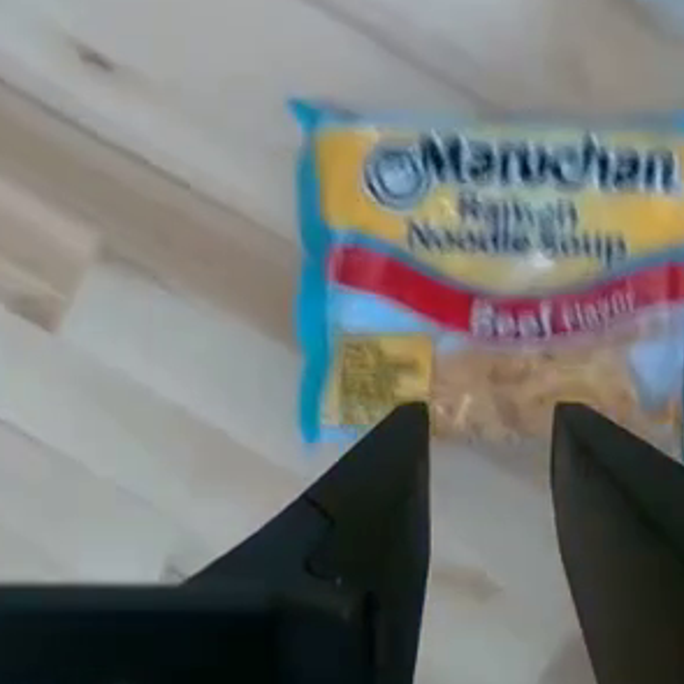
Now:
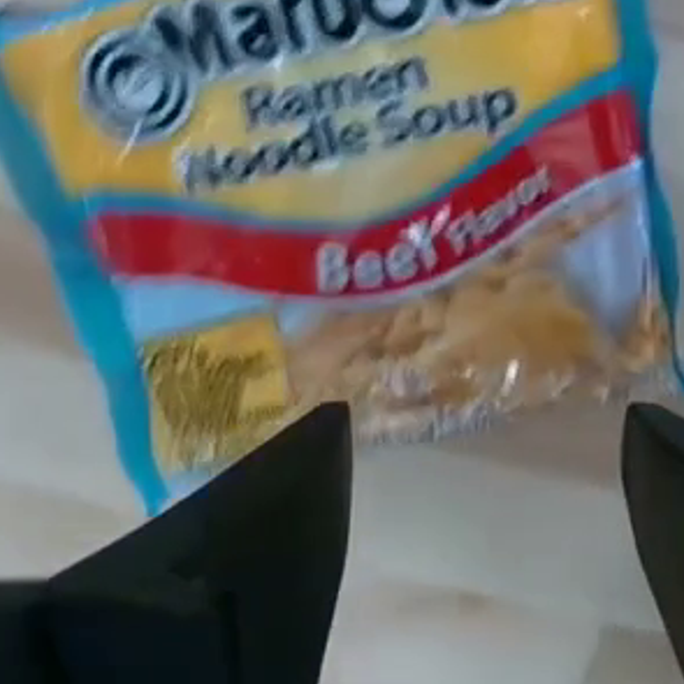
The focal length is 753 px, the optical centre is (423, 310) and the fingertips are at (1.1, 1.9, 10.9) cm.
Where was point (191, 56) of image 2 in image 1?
[438, 168]
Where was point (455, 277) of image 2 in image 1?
[558, 344]
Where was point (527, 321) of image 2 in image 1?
[596, 386]
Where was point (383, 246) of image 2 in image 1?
[517, 313]
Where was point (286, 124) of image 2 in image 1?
[482, 223]
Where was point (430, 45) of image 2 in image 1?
[583, 200]
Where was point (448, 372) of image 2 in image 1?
[536, 406]
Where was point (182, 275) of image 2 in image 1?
[386, 298]
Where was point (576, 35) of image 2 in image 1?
[672, 219]
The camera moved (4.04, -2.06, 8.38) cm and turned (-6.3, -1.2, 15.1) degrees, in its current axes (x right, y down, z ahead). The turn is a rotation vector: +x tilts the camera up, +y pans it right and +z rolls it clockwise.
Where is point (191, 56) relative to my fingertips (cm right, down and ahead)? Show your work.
In image 1: (438, 168)
Lens distortion: small
With the camera's turn undone = (438, 168) rotated by (6.3, 1.2, -15.1) degrees = (405, 80)
Shift in x = 405 - 191 = 214 px
Pixels from centre = 405 - 423 = -18 px
Depth = (focal length × move right - pixels from centre × move ahead) / shift = (753 × 4.04 - (-18) × 8.38) / 214 = (3042.12 - (-150.84)) / 214 = 3192.96 / 214 = 14.9 cm
Right of the camera = (x - centre x) × depth / focal length = (191 - 423) × 14.9 / 753 = -4.6 cm
Down from the camera = (y - centre y) × depth / focal length = (56 - 310) × 14.9 / 753 = -5.0 cm
Offset = (right, down, depth) - fingertips = (-4.6, -5.0, 14.9) - (1.1, 1.9, 10.9) = (-5.7, -6.9, 4.0) cm
Would closing now pinch that exact spot? no
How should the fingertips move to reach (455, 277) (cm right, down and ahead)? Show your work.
In image 1: (558, 344)
Lens distortion: small
With the camera's turn undone = (558, 344) rotated by (6.3, 1.2, -15.1) degrees = (568, 223)
Shift in x = 568 - 455 = 113 px
Pixels from centre = 568 - 423 = 145 px
Depth = (focal length × move right - pixels from centre × move ahead) / shift = (753 × 4.04 - 145 × 8.38) / 113 = (3042.12 - 1215.1) / 113 = 1827.02 / 113 = 16.2 cm
Right of the camera = (x - centre x) × depth / focal length = (455 - 423) × 16.2 / 753 = 0.7 cm
Down from the camera = (y - centre y) × depth / focal length = (277 - 310) × 16.2 / 753 = -0.7 cm
Offset = (right, down, depth) - fingertips = (0.7, -0.7, 16.2) - (1.1, 1.9, 10.9) = (-0.4, -2.6, 5.3) cm
Would closing now pinch that exact spot? no
